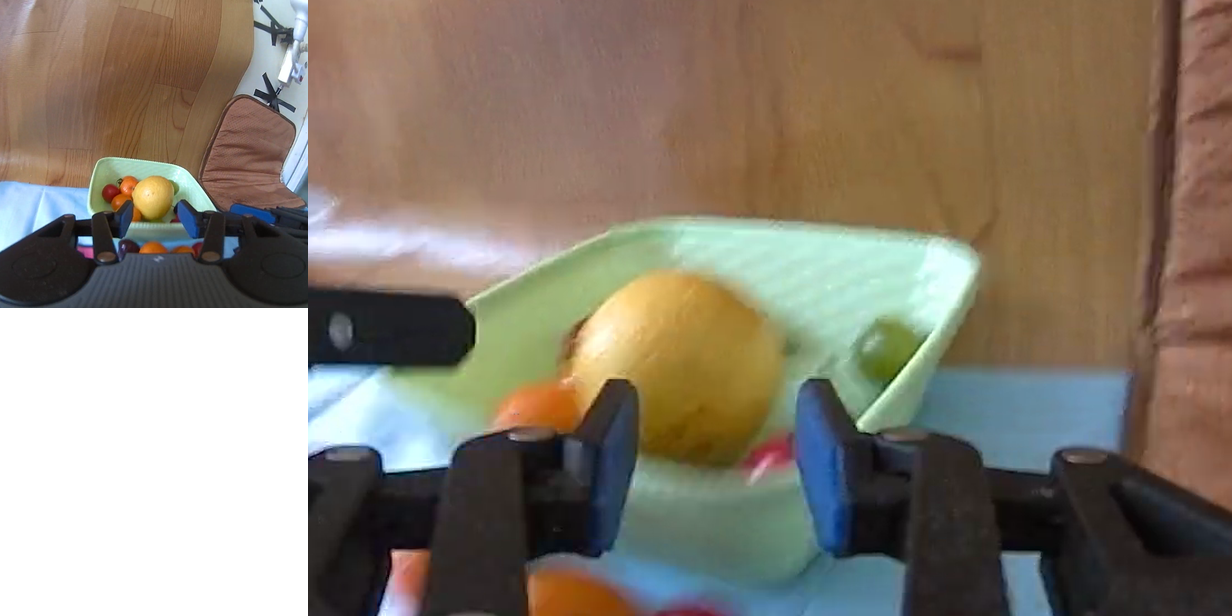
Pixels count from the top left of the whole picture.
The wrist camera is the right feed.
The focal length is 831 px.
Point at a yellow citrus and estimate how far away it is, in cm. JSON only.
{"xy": [684, 363], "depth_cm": 24.3}
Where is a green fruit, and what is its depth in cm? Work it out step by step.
Pixel: (886, 346)
Edge pixels: (860, 376), (907, 321)
Apparent size = sqrt((907 - 860)**2 + (376 - 321)**2) = 72 px
True size ~ 2.7 cm
Depth = focal length * true size / apparent size = 831 * 2.7 / 72 = 31.2 cm
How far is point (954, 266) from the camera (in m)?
0.297
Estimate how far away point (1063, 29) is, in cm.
29.1
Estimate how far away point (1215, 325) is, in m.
0.275
